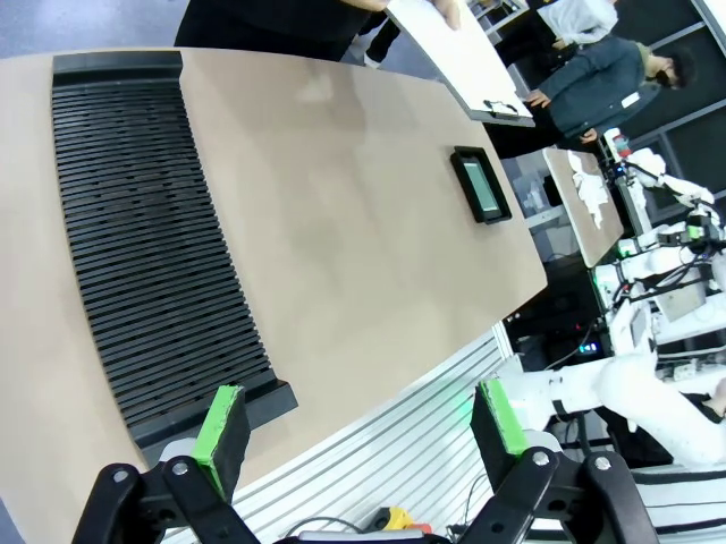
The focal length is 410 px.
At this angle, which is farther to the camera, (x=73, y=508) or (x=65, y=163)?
(x=65, y=163)

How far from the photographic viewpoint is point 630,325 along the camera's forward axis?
1.934 meters

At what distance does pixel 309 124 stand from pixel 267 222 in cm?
20.5

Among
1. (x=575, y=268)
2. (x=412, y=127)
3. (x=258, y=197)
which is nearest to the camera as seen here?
(x=258, y=197)

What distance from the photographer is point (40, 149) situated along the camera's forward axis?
341 millimetres

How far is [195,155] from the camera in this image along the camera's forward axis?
0.464 metres

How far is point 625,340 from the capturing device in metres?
1.834

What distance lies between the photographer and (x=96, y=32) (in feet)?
3.858

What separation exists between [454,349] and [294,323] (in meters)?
0.318

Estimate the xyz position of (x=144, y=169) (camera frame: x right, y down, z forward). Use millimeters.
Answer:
(-250, -124, 415)

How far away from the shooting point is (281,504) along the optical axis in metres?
0.573

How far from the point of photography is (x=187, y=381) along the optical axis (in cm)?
38.6

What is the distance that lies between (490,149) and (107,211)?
0.944 m

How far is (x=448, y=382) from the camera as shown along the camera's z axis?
88.8 centimetres

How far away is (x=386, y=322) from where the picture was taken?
0.619m

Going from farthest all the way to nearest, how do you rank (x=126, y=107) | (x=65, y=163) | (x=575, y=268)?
(x=575, y=268) → (x=126, y=107) → (x=65, y=163)

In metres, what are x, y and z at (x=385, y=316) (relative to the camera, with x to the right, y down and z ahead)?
(0.034, 0.059, 0.620)

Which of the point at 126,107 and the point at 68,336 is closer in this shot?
the point at 68,336

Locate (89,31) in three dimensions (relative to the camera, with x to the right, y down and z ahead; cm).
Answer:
(-108.4, -97.9, 115.2)

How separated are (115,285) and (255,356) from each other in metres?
0.173

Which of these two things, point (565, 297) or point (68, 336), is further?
point (565, 297)

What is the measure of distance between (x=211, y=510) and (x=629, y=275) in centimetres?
207.8

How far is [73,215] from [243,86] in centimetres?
33.5
